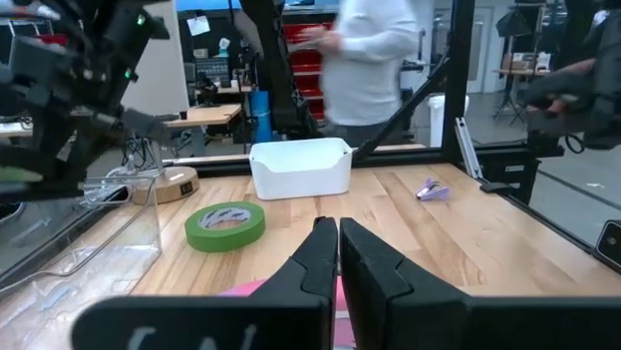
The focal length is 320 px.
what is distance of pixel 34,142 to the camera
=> 325 mm
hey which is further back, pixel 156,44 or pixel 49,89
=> pixel 156,44
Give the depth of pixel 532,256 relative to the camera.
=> 409 mm
